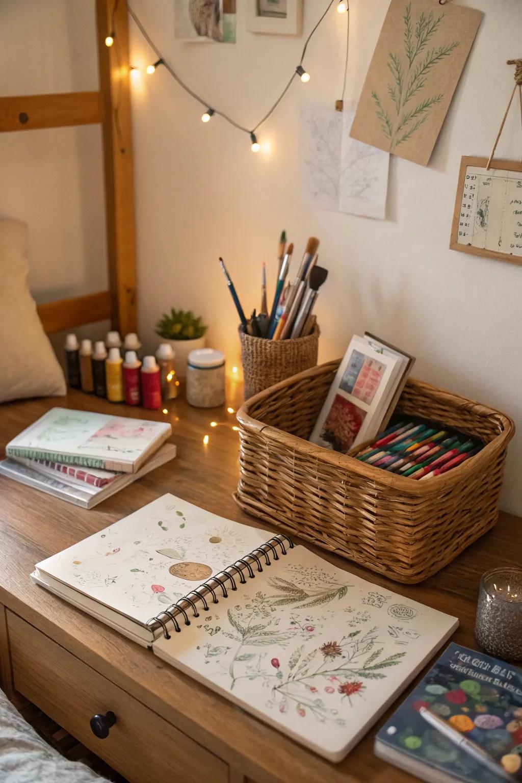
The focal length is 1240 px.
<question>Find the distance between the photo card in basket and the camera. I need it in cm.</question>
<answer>The camera is 167 cm from the photo card in basket.</answer>
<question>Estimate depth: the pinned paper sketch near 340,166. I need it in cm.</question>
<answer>176 cm.</answer>
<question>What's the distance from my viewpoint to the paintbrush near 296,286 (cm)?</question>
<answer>175 cm from the camera.</answer>
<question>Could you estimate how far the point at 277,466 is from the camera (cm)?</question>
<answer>Roughly 156 cm from the viewpoint.</answer>
